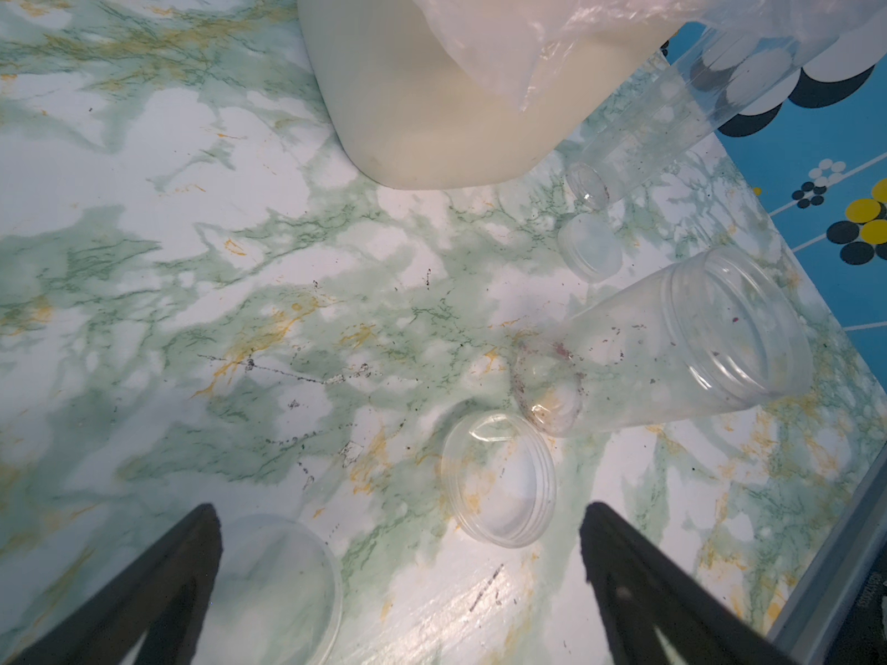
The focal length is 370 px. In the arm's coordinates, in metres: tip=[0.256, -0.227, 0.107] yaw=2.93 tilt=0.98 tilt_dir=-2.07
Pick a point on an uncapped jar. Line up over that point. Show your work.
Uncapped jar: pixel (678, 345)
Going straight down, the gripper lands at: (314, 515)
Offset right in the picture ≈ 0.124 m
Offset up in the picture ≈ 0.060 m
Picture right, in the arm's axes = (cos(yaw), sin(yaw)) = (cos(2.93), sin(2.93)) = (-0.978, 0.210)
Picture up, in the arm's axes = (-sin(yaw), cos(yaw)) = (-0.210, -0.978)
Move = offset right · picture right + offset up · picture up = 0.124 · (-0.978, 0.210) + 0.060 · (-0.210, -0.978) = (-0.134, -0.033) m
Target = tip + move = (0.256, -0.227) + (-0.134, -0.033) = (0.122, -0.260) m
Distance to move = √((-0.134)² + (-0.033)²) = 0.138 m
Lined up before the move (within 0.02 m)? 0.138 ≥ 0.02, so no
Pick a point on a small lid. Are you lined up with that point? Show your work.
Small lid: pixel (591, 246)
Going straight down, the gripper lands at: (314, 515)
Offset right in the picture ≈ 0.211 m
Offset up in the picture ≈ 0.188 m
Picture right, in the arm's axes = (cos(yaw), sin(yaw)) = (cos(2.93), sin(2.93)) = (-0.978, 0.210)
Picture up, in the arm's axes = (-sin(yaw), cos(yaw)) = (-0.210, -0.978)
Move = offset right · picture right + offset up · picture up = 0.211 · (-0.978, 0.210) + 0.188 · (-0.210, -0.978) = (-0.246, -0.140) m
Target = tip + move = (0.256, -0.227) + (-0.246, -0.140) = (0.010, -0.367) m
Distance to move = √((-0.246)² + (-0.140)²) = 0.283 m
Lined up (within 0.02 m)? 0.283 ≥ 0.02, so no
